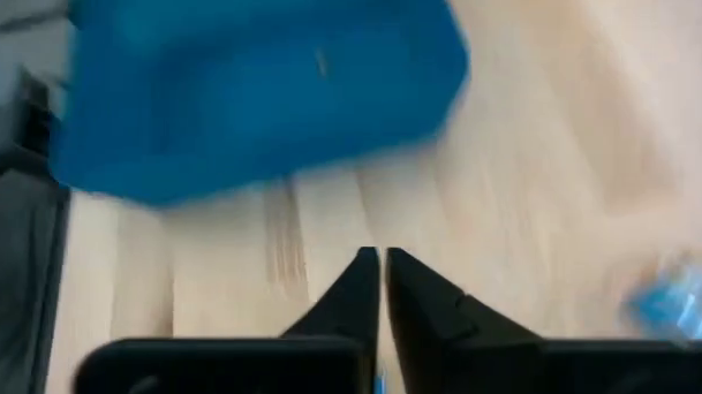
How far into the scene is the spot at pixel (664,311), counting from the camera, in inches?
8.1 inches.
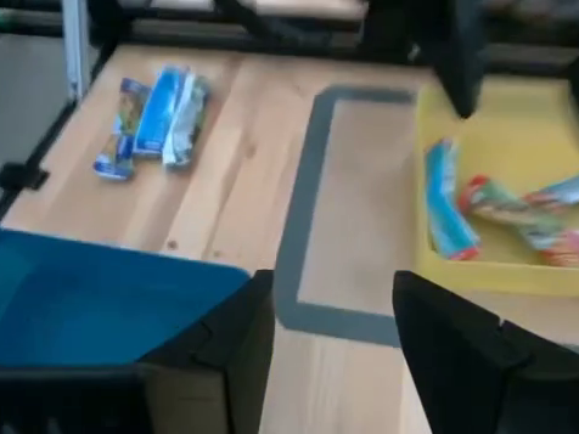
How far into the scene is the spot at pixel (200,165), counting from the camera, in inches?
16.9 inches.
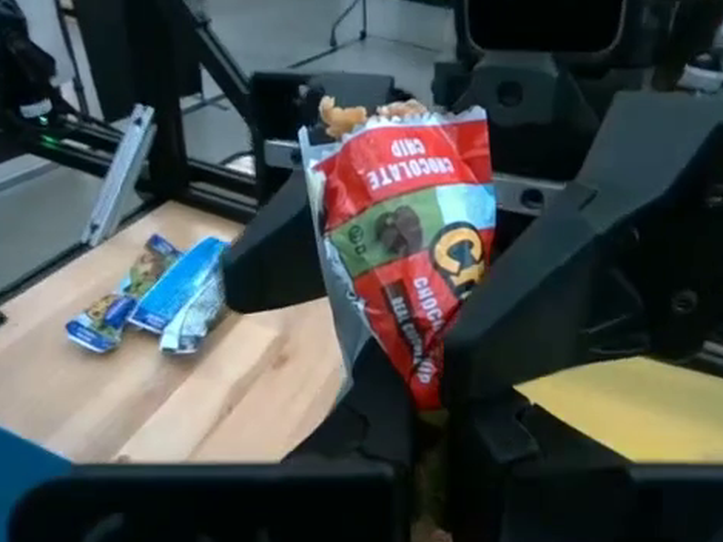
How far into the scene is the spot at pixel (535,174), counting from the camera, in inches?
5.6 inches.
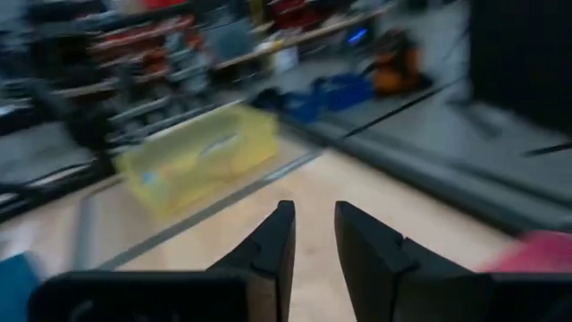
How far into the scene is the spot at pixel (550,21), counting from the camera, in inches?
60.9 inches.
